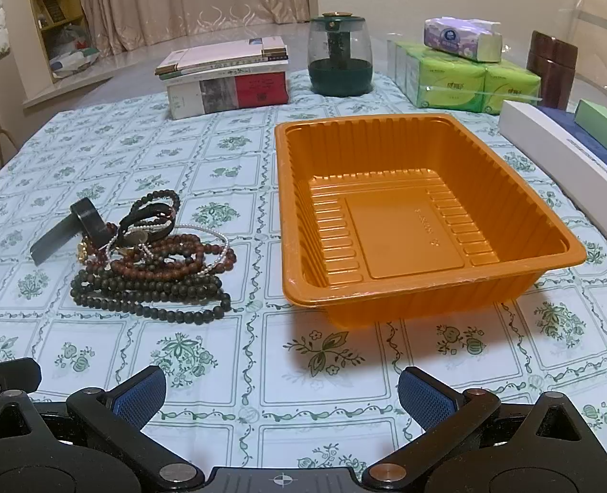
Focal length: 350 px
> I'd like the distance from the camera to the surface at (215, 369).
223 mm.
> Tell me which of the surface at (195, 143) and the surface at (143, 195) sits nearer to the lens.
The surface at (143, 195).
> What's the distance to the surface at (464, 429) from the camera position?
66 mm.
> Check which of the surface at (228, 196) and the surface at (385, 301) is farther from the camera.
The surface at (228, 196).
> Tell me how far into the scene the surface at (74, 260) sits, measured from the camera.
318 mm.
